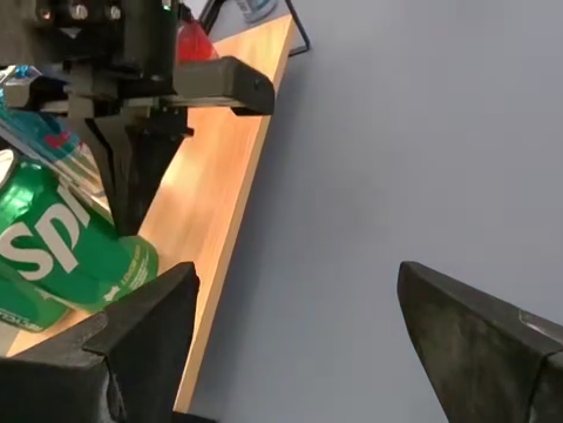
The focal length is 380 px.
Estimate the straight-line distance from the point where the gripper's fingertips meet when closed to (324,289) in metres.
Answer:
0.156

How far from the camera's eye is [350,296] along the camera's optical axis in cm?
24.9

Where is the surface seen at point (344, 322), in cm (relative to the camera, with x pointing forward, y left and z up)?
(24.0, -3.9, -7.0)

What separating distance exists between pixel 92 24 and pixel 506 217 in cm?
25.1

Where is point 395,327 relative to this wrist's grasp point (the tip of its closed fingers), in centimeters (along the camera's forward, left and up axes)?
(11.5, -6.2, -4.8)

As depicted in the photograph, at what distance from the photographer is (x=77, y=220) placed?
0.227 meters

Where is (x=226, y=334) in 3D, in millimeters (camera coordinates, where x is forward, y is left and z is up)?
(271, 40, -88)

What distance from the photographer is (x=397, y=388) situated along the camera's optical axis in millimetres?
205

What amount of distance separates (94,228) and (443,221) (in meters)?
0.226

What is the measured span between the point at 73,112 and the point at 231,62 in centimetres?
10.9

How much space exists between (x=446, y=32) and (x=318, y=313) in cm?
28.6

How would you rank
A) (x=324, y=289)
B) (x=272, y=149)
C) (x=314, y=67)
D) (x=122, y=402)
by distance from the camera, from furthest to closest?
(x=314, y=67)
(x=272, y=149)
(x=324, y=289)
(x=122, y=402)

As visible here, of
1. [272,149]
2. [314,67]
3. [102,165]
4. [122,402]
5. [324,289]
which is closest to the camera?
[122,402]

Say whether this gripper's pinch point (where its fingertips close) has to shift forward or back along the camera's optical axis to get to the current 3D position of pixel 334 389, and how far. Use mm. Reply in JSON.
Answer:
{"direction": "forward", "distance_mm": 108}

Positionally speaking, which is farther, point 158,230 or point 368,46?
point 368,46

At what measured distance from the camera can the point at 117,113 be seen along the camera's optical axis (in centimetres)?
22.1

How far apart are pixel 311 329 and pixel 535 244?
0.457 ft

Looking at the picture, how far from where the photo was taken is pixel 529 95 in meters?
0.279

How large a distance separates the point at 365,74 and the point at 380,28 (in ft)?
0.235

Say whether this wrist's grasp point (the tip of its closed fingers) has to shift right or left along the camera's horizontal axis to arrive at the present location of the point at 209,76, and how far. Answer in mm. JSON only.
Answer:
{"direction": "left", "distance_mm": 38}

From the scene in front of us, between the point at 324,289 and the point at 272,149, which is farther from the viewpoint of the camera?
the point at 272,149

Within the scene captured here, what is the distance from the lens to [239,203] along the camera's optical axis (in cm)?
28.8

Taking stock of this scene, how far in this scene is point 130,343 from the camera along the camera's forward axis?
64mm

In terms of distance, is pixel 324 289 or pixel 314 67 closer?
pixel 324 289

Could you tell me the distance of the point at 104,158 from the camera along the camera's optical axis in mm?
225

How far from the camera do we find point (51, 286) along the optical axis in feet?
0.735

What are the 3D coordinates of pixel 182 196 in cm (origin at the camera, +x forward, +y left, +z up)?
(31.6, 8.4, 1.2)
